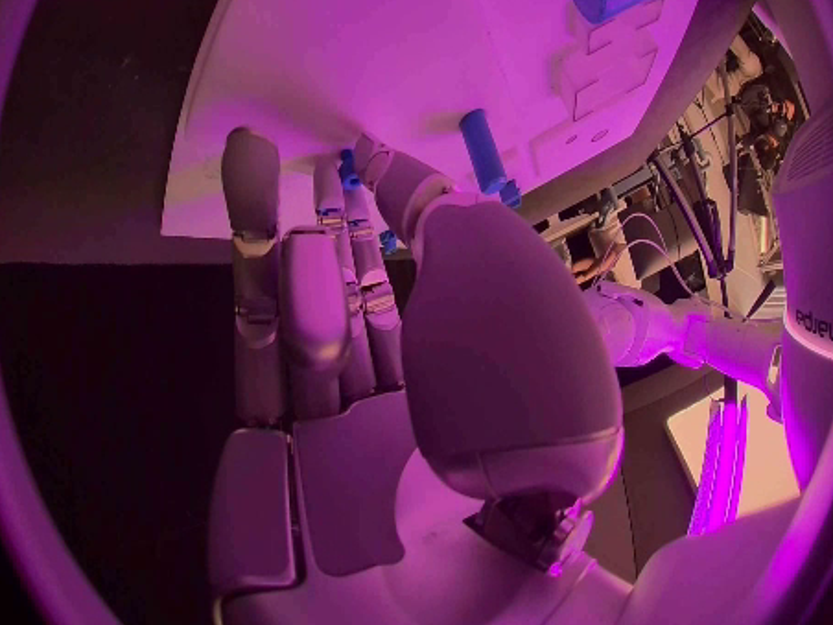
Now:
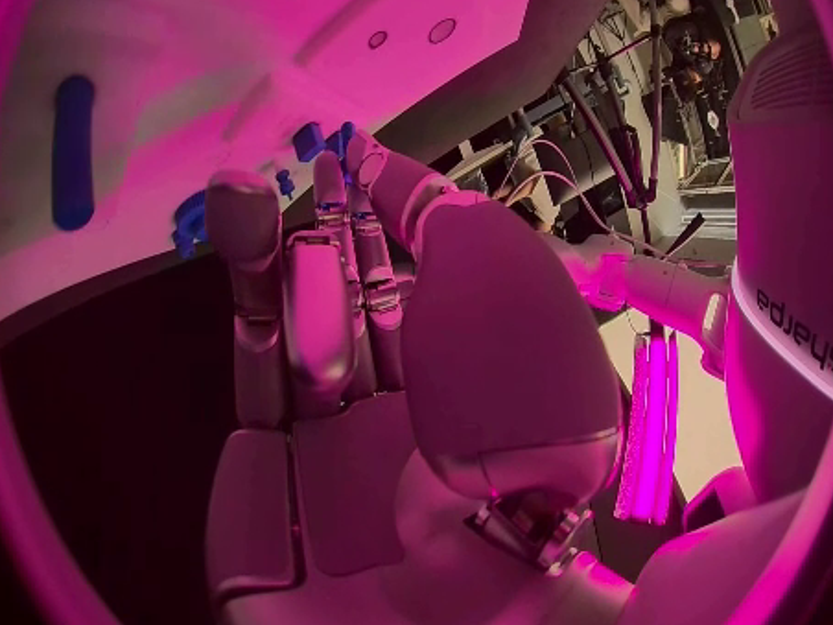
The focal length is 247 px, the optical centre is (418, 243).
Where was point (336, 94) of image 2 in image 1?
[531, 166]
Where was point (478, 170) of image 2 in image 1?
[562, 239]
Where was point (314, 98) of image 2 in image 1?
[521, 166]
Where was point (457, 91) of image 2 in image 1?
[583, 170]
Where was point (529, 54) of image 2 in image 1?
[634, 143]
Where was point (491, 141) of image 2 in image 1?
[576, 211]
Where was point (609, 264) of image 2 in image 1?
[692, 324]
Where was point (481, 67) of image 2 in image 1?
[603, 154]
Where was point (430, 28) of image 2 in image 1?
[592, 134]
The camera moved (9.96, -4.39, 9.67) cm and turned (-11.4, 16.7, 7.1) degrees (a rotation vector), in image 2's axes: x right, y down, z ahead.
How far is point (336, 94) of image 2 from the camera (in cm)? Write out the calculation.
In image 1: (531, 166)
Lens distortion: too large to triangulate
Depth ≈ 16.6 cm
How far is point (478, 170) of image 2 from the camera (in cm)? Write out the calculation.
In image 1: (562, 239)
Lens distortion: too large to triangulate
Depth ≈ 165.4 cm
